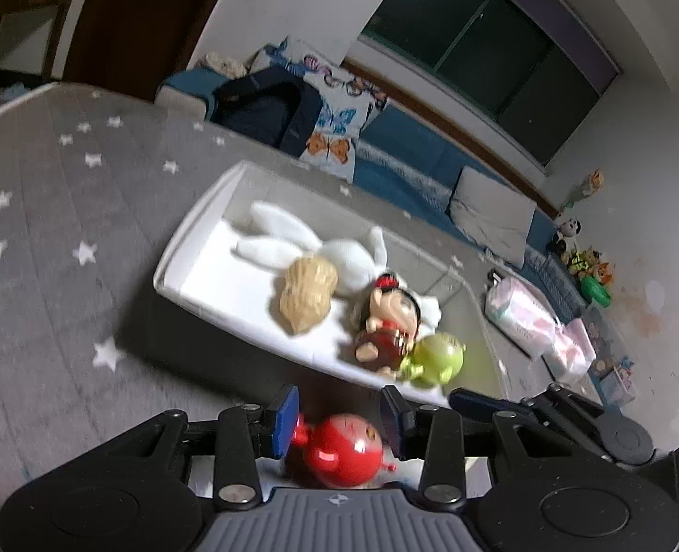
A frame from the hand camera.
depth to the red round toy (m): 0.182
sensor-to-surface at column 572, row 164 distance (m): 2.409
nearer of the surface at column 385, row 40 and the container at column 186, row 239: container at column 186, row 239
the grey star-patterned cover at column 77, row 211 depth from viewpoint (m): 0.255
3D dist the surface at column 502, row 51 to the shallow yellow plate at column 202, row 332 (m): not found
